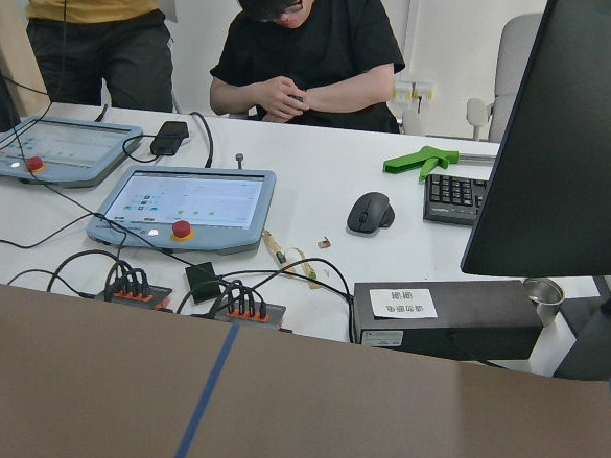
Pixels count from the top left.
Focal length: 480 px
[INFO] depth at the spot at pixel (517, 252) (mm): 538
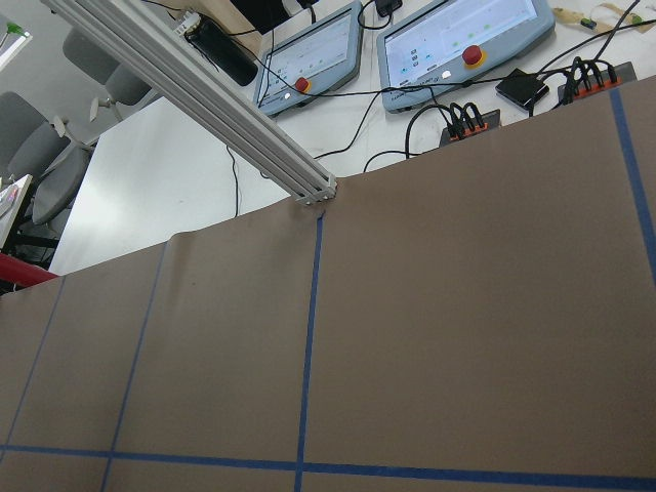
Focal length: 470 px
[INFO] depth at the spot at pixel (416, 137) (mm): 810
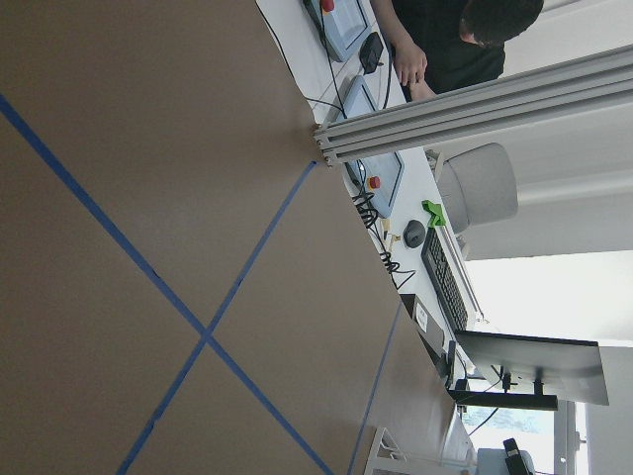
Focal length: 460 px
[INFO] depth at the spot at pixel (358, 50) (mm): 1157
